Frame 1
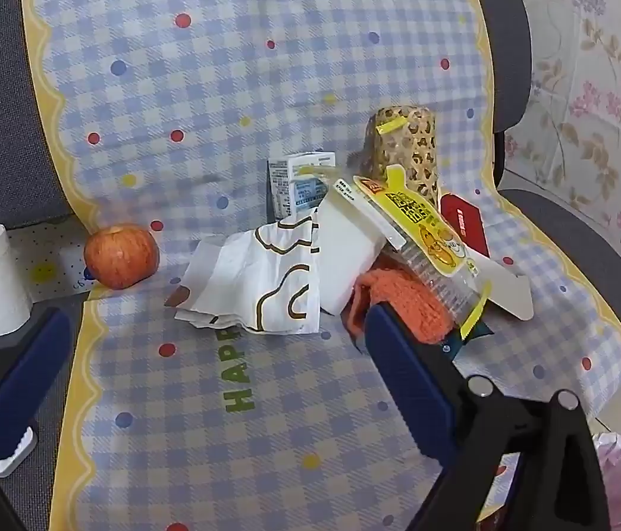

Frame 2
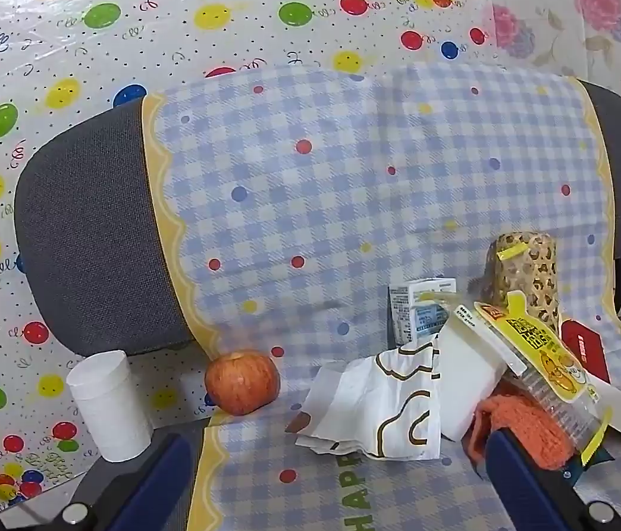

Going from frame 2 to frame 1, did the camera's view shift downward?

Yes.

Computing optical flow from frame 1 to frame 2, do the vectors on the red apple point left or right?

Right.

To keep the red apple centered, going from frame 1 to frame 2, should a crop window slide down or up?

Down.

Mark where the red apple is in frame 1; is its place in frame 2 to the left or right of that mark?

Right.

